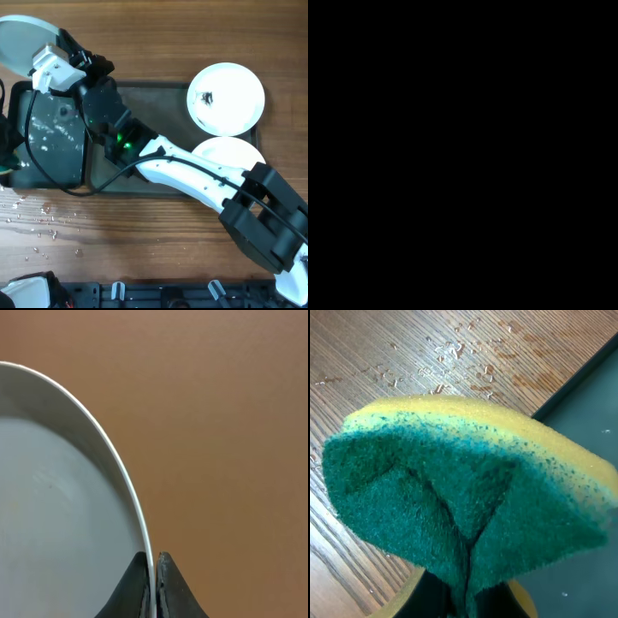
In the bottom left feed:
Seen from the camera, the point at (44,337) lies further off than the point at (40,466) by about 12.3 inches.
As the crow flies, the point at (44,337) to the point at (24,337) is 1.5 inches.
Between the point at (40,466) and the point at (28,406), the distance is 1.1 inches.
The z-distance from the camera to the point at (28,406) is 5.0 inches.
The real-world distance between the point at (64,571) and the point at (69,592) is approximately 0.4 inches.
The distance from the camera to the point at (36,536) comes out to 5.0 inches.
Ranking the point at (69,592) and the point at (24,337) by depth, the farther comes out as the point at (24,337).
